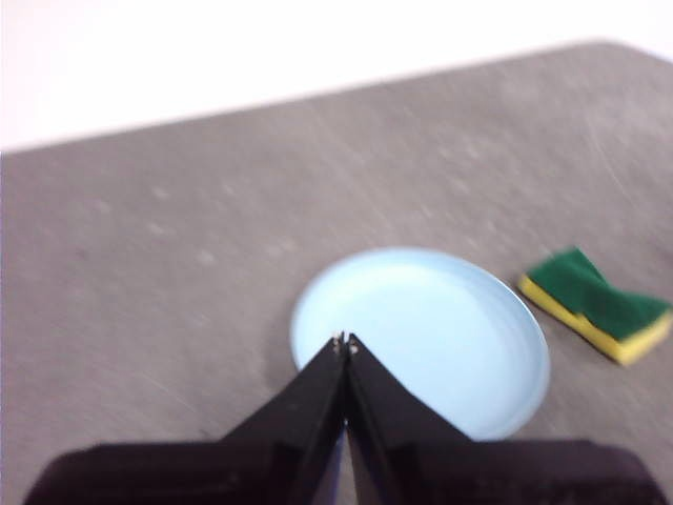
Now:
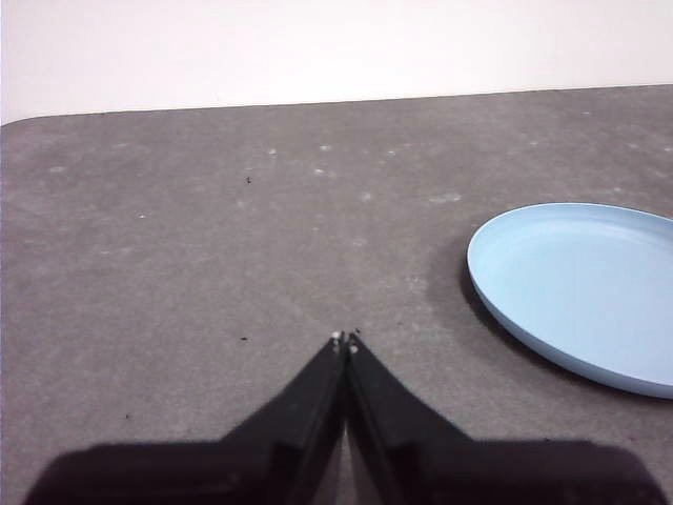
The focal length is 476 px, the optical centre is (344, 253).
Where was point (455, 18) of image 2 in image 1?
[276, 26]
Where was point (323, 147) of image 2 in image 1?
[158, 192]
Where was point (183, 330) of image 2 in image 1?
[33, 472]
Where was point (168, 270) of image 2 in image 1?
[7, 398]
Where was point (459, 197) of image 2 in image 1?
[293, 244]
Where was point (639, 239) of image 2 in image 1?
[437, 277]
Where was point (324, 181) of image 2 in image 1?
[161, 242]
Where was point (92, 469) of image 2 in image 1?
on the gripper
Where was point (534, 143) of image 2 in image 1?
[361, 160]
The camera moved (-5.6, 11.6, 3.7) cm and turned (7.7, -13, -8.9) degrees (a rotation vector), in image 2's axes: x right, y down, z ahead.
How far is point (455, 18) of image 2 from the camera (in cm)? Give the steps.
In image 1: (276, 26)
Lens distortion: small
With the camera's turn undone = (276, 26) rotated by (-7.7, 13, 8.9) degrees = (414, 101)
Parallax in y = 101 − 18 = 83 px
Pixels from centre = 101 − 253 = -152 px
Depth = (focal length × move down − pixels from centre × move ahead) ÷ parallax = (476 × 11.6 − (-152) × 3.7) ÷ 83 = (5521.6 − (-562.4)) ÷ 83 = 6084 ÷ 83 = 73.3 cm
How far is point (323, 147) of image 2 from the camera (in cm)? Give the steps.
In image 1: (158, 192)
Lens distortion: small
With the camera's turn undone = (158, 192) rotated by (-7.7, 13, 8.9) degrees = (281, 240)
Parallax in y = 240 − 147 = 93 px
Pixels from centre = 240 − 253 = -13 px
Depth = (focal length × move down − pixels from centre × move ahead) ÷ parallax = (476 × 11.6 − (-13) × 3.7) ÷ 93 = (5521.6 − (-48.1)) ÷ 93 = 5569.7 ÷ 93 = 59.9 cm
